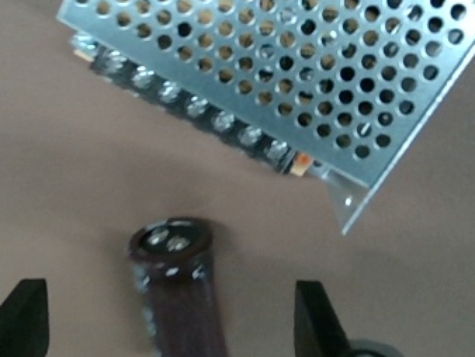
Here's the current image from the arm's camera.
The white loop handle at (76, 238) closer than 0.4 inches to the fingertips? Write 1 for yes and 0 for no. white loop handle not found
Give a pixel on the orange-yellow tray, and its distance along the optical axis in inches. not found
How far must the fingertips go to be at the dark brown electrolytic capacitor (inches)? Just the number. 0.8
